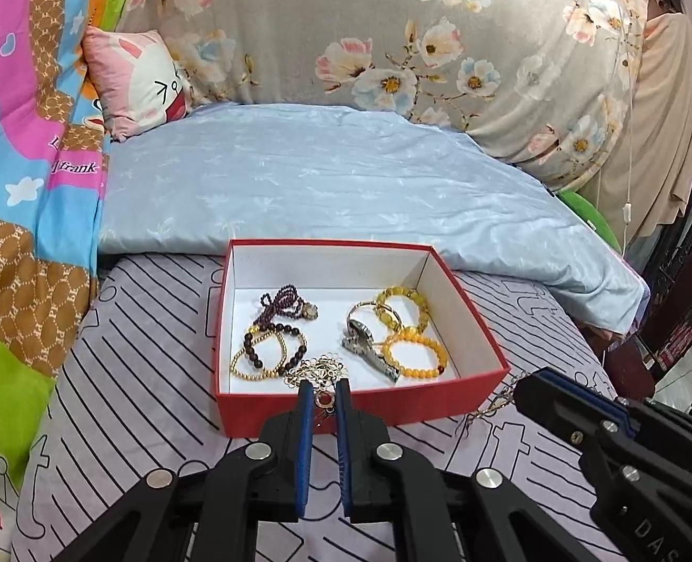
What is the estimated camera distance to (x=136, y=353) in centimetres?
24.9

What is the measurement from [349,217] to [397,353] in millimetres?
213

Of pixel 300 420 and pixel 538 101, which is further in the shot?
pixel 538 101

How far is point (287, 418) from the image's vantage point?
9.2cm

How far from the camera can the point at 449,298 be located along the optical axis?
334 mm

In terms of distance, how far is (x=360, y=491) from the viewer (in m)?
0.07

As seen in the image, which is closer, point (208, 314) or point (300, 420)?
point (300, 420)

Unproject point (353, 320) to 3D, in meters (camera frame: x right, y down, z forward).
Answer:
(0.007, 0.038, 0.315)

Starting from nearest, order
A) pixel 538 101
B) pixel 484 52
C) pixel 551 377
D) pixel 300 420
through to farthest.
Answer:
1. pixel 300 420
2. pixel 551 377
3. pixel 484 52
4. pixel 538 101

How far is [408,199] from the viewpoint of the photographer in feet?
1.80

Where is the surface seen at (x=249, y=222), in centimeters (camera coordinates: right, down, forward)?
(-11.9, -7.4, 38.9)

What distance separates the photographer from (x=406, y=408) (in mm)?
230

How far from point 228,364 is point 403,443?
0.16 meters

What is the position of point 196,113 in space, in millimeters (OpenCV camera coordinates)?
(-456, -535, 840)

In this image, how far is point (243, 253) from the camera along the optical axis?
0.32m

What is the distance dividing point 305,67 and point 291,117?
20.1 centimetres

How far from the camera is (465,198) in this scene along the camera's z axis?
630 millimetres

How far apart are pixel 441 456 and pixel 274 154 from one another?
594mm

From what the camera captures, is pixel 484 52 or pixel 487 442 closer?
pixel 487 442

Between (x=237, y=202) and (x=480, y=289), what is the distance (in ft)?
1.19

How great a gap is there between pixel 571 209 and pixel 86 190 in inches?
52.85

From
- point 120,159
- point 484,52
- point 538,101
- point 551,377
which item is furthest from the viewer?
point 538,101

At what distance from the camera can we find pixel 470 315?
0.970 ft
